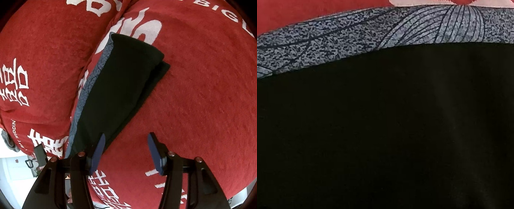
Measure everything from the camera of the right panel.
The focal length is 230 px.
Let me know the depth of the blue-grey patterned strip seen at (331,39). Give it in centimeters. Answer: About 13.8 cm.
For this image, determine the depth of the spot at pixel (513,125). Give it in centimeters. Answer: Close to 13.3 cm.
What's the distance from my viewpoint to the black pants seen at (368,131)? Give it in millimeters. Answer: I'd say 128 mm.
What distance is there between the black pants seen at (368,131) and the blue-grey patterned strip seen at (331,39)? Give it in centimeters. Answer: approx 6.3 cm
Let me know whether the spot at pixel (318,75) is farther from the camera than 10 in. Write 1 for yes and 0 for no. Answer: 0
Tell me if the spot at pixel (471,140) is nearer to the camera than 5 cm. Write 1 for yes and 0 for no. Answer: 0
